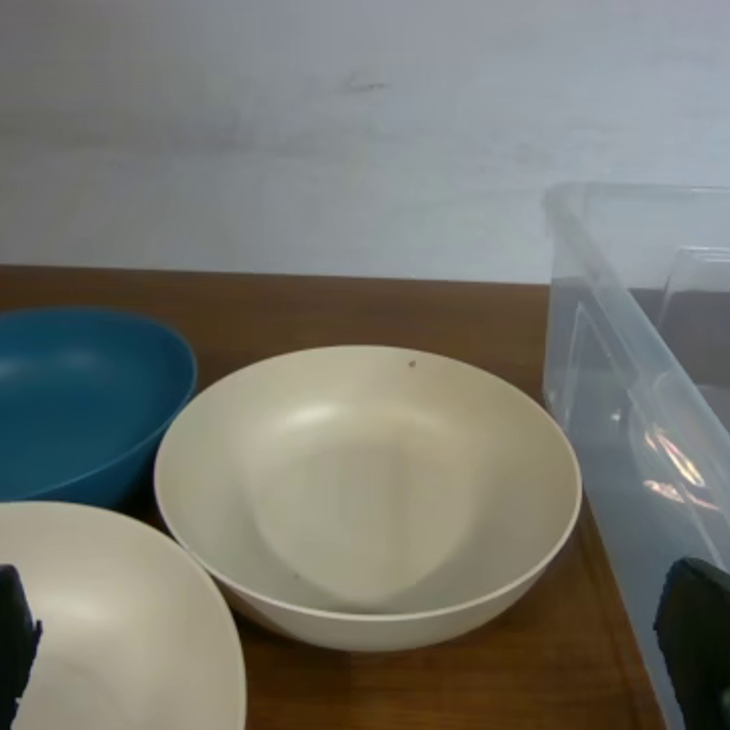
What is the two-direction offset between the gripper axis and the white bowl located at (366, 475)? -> 0.7 cm to the right, 14.7 cm down.
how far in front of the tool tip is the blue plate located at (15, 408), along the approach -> 29.9 cm.
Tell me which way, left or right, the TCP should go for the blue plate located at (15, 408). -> Left.
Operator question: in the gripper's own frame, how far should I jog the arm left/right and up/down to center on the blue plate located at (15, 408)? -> 22.0 cm to the left, 14.0 cm down.
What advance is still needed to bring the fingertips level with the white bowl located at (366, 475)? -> 23.7 cm.
